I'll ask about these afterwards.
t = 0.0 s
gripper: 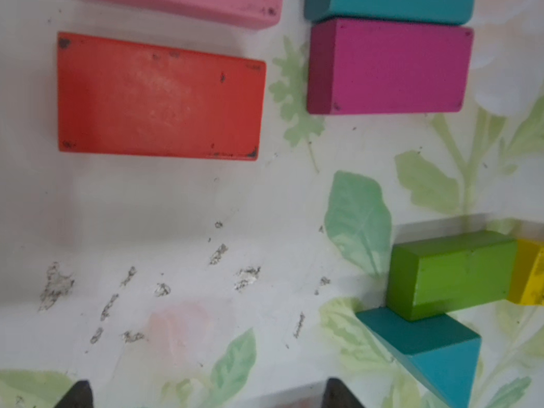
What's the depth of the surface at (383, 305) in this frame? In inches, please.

7.1 inches

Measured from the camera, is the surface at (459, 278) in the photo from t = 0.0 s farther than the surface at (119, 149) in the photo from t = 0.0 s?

yes

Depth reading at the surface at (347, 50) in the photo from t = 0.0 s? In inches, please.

4.8 inches

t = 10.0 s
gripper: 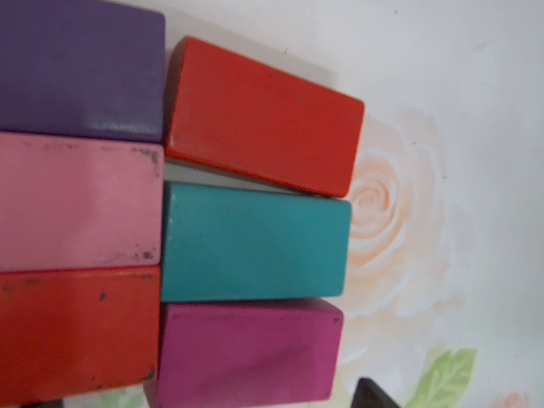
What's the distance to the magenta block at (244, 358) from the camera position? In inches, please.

4.0 inches

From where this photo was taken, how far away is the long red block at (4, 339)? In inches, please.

2.6 inches

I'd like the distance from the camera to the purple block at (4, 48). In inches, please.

2.5 inches

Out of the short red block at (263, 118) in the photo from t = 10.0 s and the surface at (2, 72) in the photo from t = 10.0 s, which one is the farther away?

the short red block at (263, 118) in the photo from t = 10.0 s

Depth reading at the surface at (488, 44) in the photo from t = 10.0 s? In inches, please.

6.6 inches

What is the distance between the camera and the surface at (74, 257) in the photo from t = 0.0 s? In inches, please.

4.3 inches

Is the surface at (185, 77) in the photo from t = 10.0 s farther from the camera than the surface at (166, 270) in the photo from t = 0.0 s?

no

